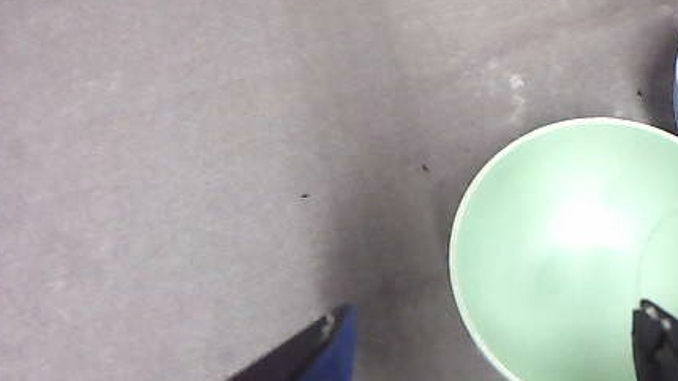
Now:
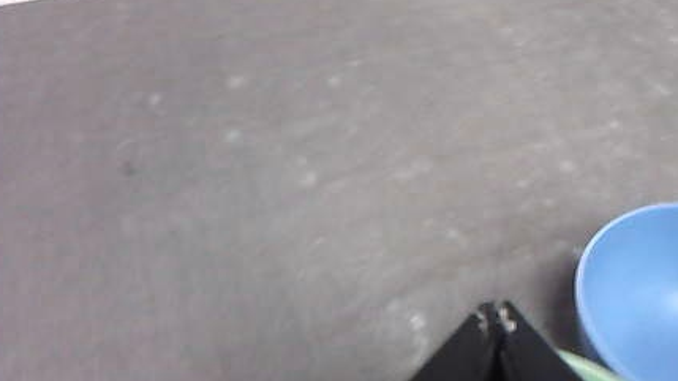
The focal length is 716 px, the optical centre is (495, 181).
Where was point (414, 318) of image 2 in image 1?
[513, 78]
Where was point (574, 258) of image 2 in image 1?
[677, 25]
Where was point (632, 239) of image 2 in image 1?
out of view
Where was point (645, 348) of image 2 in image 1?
out of view
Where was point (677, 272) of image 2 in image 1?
out of view
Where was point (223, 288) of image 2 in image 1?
[334, 36]
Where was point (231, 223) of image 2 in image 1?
out of view
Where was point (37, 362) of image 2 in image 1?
[176, 95]
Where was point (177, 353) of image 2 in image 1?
[298, 95]
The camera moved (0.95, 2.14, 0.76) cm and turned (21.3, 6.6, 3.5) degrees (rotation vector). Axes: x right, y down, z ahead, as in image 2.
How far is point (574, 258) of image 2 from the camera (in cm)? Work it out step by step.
Match in image 1: (677, 25)
Lens distortion: small
With the camera's turn undone = (677, 25) rotated by (-21.3, -6.6, -3.5) degrees = (587, 287)
Parallax in y = 287 - 258 = 29 px
Pixels from centre = 287 - 181 = 106 px
Depth = (focal length × move down - pixels from centre × move ahead) / parallax = (716 × 2.14 - 106 × 0.76) / 29 = (1532.24 - 80.56) / 29 = 1451.68 / 29 = 50.1 cm
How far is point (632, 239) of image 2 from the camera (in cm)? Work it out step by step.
Match in image 1: out of view, so can't triangulate
Depth by eye ≈ 44.0 cm
